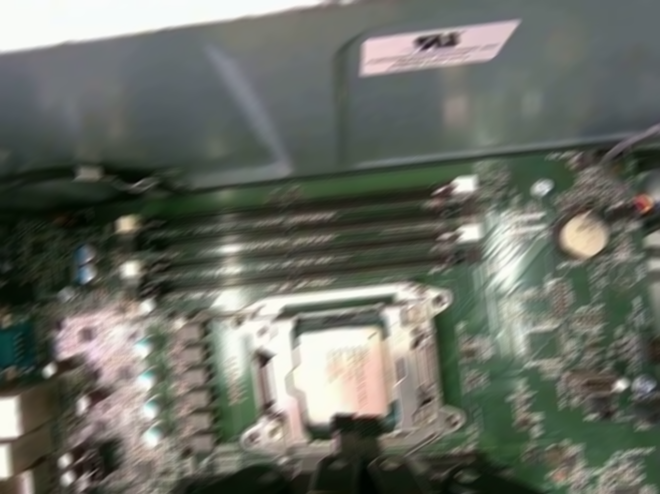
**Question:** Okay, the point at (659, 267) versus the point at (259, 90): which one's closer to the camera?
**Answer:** point at (259, 90)

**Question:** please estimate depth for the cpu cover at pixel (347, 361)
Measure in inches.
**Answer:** 7.5

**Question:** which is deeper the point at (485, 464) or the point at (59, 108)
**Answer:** point at (485, 464)

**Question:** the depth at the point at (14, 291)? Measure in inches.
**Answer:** 7.5

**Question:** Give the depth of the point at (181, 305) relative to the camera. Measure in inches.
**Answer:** 7.9

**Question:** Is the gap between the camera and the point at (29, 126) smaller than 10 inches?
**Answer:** yes

